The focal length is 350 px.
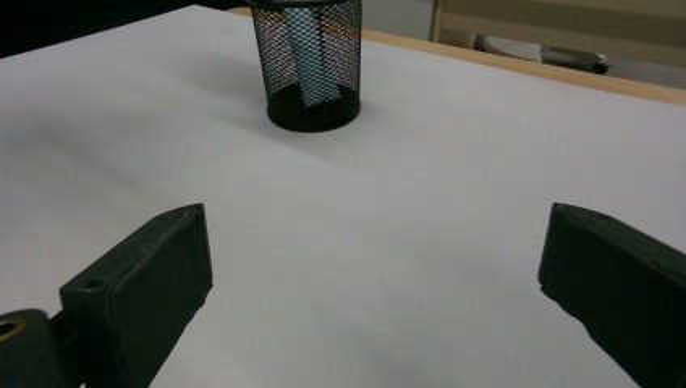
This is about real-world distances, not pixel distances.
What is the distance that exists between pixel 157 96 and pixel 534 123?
0.346 metres

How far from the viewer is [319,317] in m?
0.166

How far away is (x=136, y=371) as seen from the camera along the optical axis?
0.062 m

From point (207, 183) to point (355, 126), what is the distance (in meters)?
0.124

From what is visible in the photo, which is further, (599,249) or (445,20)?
(445,20)

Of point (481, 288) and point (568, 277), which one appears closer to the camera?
point (568, 277)

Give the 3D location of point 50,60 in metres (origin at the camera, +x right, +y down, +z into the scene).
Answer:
(-0.348, -0.159, 0.417)

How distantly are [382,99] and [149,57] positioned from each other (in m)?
0.295

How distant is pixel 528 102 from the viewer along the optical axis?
0.315m

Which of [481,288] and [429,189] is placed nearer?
[481,288]

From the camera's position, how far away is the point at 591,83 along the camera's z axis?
15.14 inches

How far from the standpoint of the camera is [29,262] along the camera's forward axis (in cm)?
19.3

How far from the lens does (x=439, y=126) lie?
0.289 meters

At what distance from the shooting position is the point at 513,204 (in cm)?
21.9

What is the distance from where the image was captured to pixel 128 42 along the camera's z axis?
0.461 metres

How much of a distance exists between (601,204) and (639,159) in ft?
0.228

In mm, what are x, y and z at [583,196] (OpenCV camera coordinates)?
(153, 2, 223)
